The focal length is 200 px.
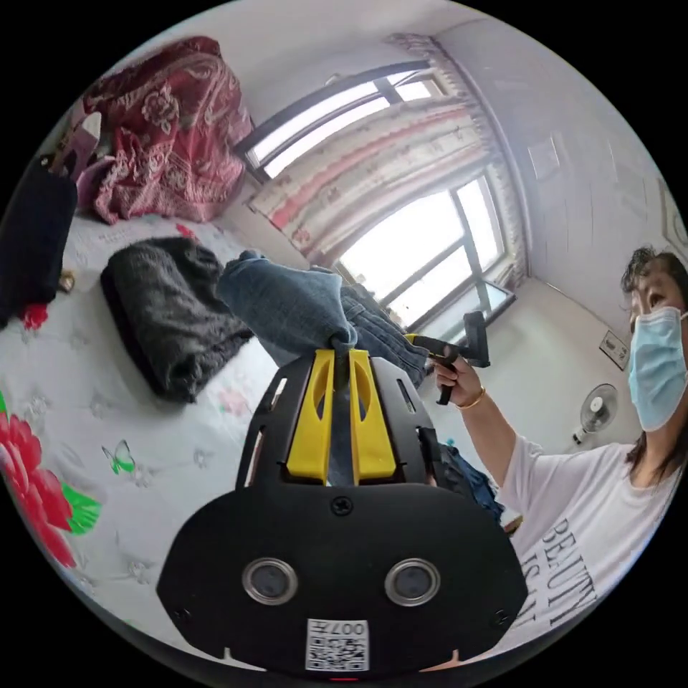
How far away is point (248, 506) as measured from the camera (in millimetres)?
43

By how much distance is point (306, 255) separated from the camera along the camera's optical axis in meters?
1.436

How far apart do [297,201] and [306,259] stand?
1.464 ft

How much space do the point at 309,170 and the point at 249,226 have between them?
583mm

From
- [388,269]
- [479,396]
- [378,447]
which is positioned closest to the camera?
[378,447]

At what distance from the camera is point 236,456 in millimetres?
264

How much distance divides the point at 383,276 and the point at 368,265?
0.243 meters

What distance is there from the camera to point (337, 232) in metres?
1.392

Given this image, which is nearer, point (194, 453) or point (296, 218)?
point (194, 453)

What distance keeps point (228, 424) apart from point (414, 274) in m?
2.412

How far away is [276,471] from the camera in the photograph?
5.8 centimetres

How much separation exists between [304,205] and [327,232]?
0.884 feet

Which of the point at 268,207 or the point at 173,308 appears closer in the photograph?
the point at 173,308

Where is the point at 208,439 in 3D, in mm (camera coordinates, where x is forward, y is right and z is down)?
(246, -213, 137)

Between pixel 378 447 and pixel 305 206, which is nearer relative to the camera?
pixel 378 447

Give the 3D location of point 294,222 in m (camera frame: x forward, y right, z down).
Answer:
(1.251, -0.383, -0.911)

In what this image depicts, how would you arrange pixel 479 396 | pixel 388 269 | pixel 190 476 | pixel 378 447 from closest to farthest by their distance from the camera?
pixel 378 447, pixel 190 476, pixel 479 396, pixel 388 269

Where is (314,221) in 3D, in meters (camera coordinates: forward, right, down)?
(1.286, -0.243, -0.936)

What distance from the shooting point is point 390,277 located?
7.222ft

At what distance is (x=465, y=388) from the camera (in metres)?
0.325

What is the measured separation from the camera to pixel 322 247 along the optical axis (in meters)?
1.434

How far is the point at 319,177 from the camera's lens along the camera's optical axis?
1081 millimetres

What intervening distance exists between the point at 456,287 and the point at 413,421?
115.25 inches
